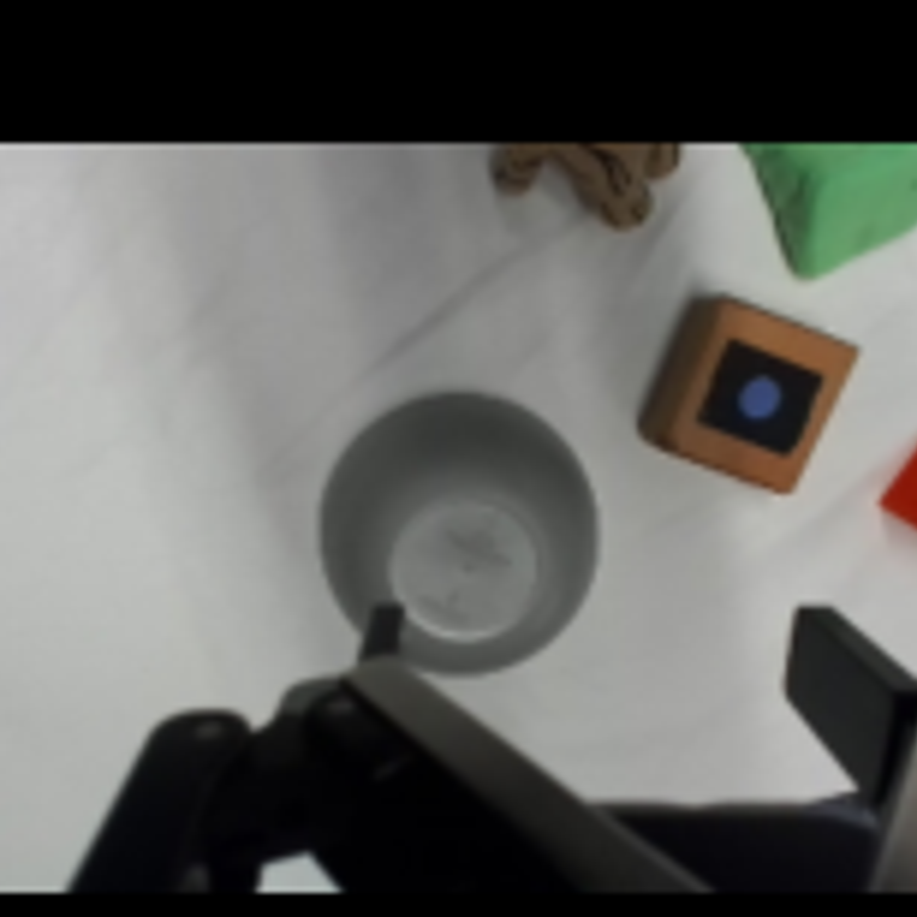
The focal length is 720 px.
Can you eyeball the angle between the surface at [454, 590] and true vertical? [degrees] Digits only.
88
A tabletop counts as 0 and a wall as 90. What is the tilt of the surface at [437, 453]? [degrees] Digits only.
38
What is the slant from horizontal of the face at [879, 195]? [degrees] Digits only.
31
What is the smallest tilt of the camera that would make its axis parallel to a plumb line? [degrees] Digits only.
10
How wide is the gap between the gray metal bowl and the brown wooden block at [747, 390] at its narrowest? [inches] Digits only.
1.8
